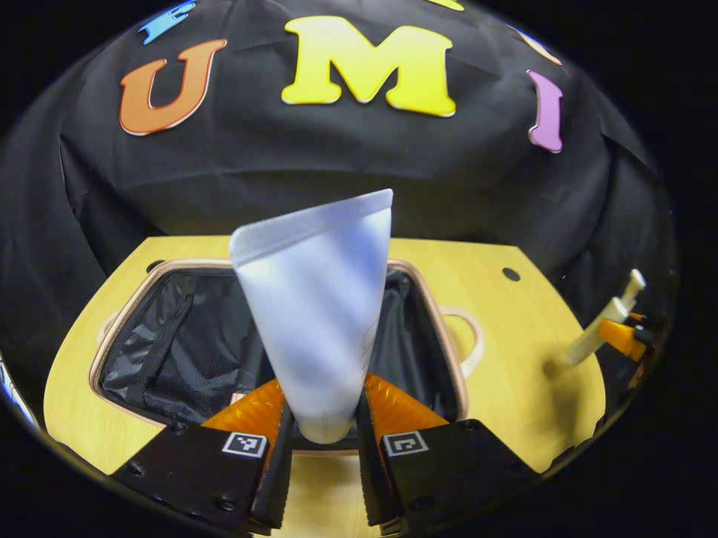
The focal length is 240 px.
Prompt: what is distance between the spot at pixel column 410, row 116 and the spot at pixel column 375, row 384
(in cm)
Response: 47.6 cm

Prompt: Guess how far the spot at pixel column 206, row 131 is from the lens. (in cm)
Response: 32.1 cm

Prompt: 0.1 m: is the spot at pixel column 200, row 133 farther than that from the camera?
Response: yes

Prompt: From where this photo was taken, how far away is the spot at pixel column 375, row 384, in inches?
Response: 4.7 in

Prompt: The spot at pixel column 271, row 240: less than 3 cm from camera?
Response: no

